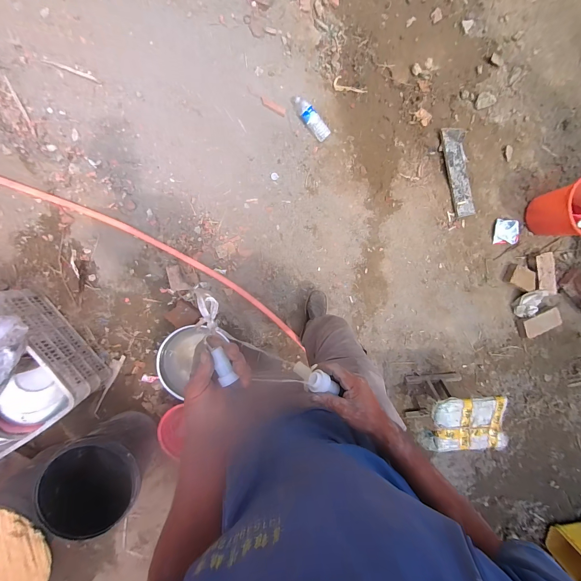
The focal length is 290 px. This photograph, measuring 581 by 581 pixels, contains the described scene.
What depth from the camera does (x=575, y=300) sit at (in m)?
1.53

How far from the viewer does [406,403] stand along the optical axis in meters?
1.45

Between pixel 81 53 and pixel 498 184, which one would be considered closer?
pixel 81 53

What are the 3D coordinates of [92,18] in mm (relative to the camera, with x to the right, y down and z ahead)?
(-775, -1064, 1130)

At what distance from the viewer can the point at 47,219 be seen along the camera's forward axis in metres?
1.18

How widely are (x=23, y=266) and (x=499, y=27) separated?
2.47 meters

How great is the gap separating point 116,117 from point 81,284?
2.353 ft

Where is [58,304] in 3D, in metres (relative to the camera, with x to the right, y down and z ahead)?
(-0.994, 0.060, 1.232)

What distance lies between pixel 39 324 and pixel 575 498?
2.79 meters

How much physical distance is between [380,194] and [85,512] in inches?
70.12

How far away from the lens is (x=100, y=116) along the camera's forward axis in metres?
1.19

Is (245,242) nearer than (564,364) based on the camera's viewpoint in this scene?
Yes

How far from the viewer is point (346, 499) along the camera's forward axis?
11.84 inches

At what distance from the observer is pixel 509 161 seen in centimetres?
148.0

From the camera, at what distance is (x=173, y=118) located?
1233 millimetres

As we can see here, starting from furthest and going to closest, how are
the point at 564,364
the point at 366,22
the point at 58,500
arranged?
the point at 564,364 → the point at 366,22 → the point at 58,500

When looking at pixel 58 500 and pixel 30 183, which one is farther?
pixel 30 183

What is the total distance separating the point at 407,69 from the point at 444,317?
4.085 feet

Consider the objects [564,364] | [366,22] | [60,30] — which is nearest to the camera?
[60,30]

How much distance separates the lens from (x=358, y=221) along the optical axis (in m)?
1.37

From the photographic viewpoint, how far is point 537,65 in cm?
143.5

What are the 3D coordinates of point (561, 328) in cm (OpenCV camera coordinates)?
(148.5, 21.1, 157.4)

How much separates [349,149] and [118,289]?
123.4cm
